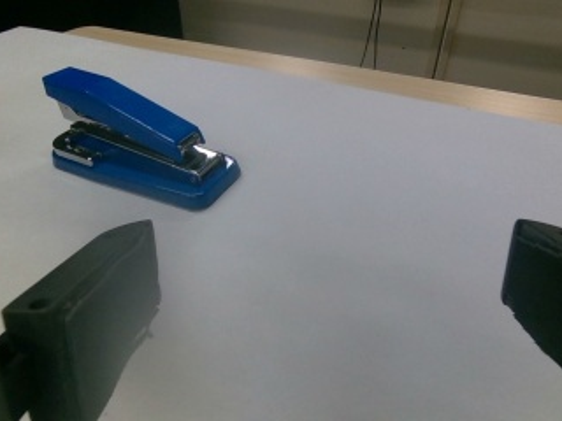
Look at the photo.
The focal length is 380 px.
Operator: Is the camera more than 8.1 cm away from point (341, 292)? Format: JSON
Robot: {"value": true}
Operator: camera to point (211, 42) distance pls
Measure in centimeters. Format: JSON
Robot: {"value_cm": 161.1}
Operator: What's the distance from my viewpoint to point (492, 321), in centimeters? Format: JSON
Robot: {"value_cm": 16.6}
Operator: Identify the one closer to the camera: point (185, 179) or point (415, 71). Format: JSON
Robot: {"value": "point (185, 179)"}
Operator: how far away is point (236, 49) from the camera in this shot
Measure in centimeters. Format: JSON
Robot: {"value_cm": 50.7}
Operator: Give me the range from the camera to point (306, 211). Measure in centimeters. Format: JSON
Robot: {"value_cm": 22.6}
Operator: I want to know how far point (492, 321) is from point (236, 49). Measure in centimeters. Format: JSON
Robot: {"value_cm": 45.8}
Operator: Calculate the distance from point (211, 42) to point (306, 211). Measure in centimeters. Format: JSON
Robot: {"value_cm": 158.4}
